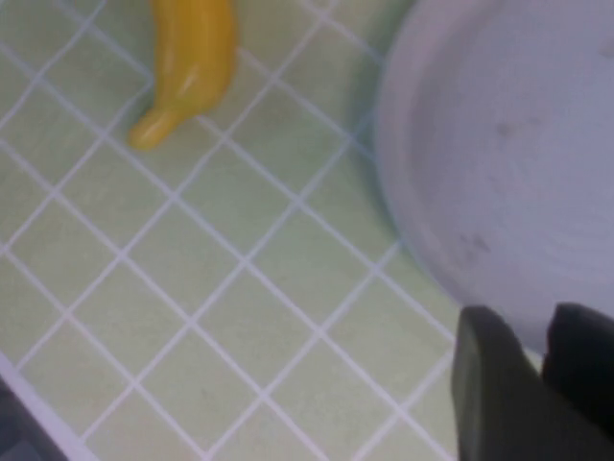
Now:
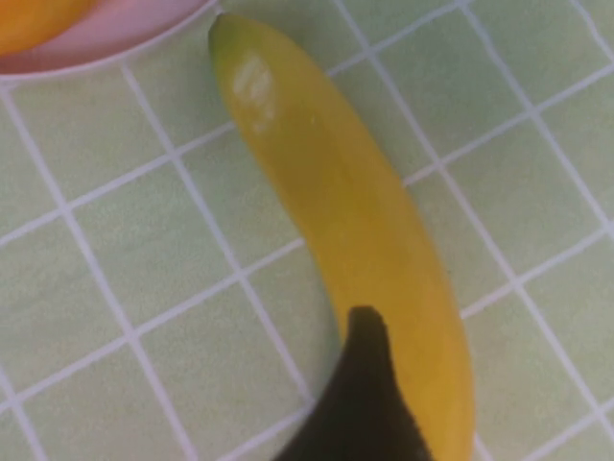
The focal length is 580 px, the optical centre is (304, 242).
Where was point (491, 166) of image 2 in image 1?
out of view
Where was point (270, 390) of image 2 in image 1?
out of view
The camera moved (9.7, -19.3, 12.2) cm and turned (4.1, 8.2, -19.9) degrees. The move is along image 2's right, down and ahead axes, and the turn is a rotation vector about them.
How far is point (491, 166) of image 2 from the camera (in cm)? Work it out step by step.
Match in image 1: out of view, so can't triangulate
Estimated depth ≈ 22.0 cm
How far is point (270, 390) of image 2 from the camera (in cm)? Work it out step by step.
Match in image 1: out of view, so can't triangulate
Estimated depth ≈ 19.2 cm
